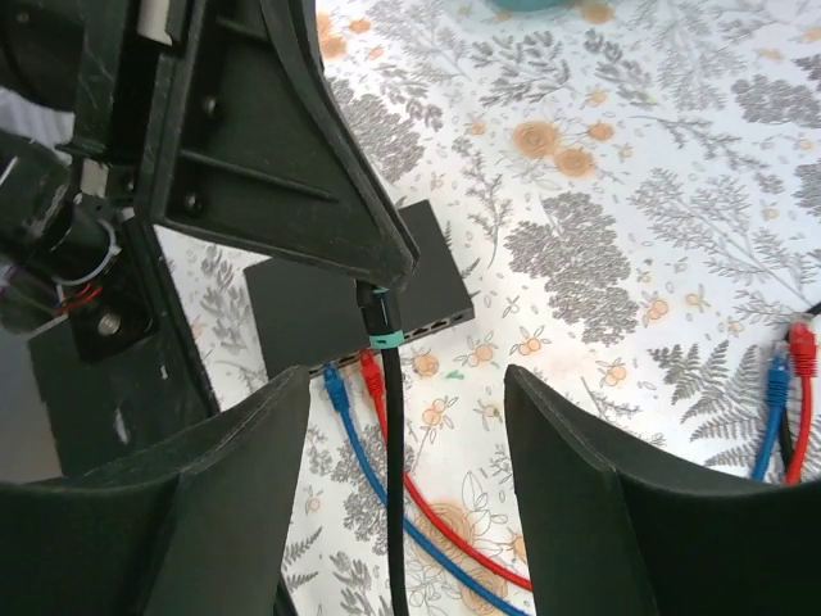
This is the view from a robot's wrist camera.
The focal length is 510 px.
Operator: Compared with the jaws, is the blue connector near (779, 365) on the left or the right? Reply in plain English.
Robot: Compared with the jaws, the blue connector near (779, 365) is off to the right.
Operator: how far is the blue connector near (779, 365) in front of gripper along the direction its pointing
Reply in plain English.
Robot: Counting only the direction the gripper points, the blue connector near (779, 365) is ahead of the jaw tips by 10.3 cm.
